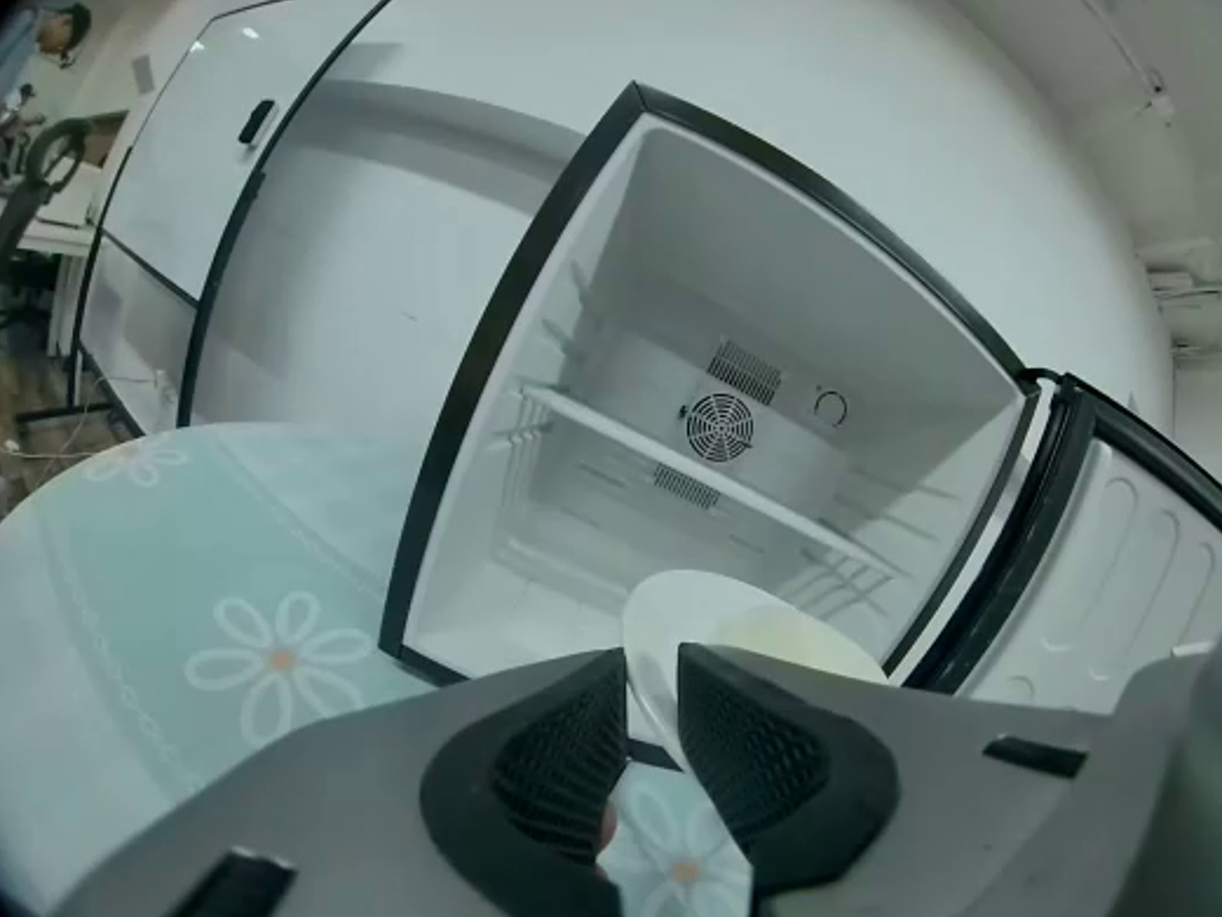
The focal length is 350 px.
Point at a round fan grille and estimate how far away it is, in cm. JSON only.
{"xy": [721, 428], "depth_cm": 41.0}
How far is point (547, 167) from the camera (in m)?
0.656
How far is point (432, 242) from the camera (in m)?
0.664
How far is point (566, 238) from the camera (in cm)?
17.9
